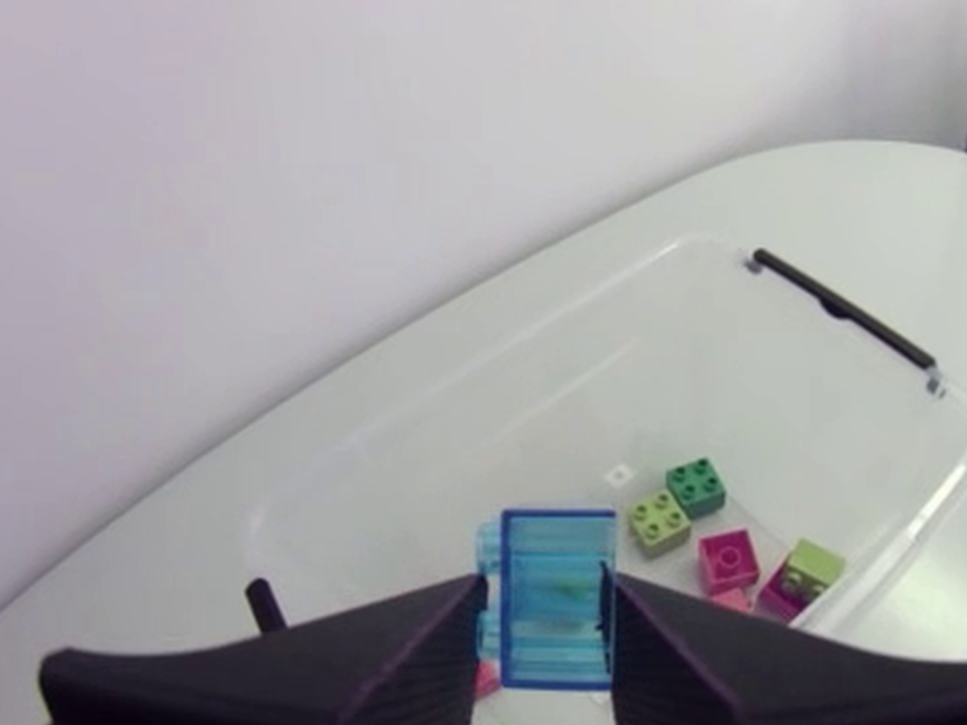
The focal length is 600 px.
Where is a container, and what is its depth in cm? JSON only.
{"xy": [515, 350], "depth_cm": 27.5}
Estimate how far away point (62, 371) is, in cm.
39.2
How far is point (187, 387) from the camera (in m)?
0.481
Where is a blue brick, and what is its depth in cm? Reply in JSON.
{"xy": [555, 598], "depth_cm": 10.8}
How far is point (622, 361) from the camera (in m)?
0.319
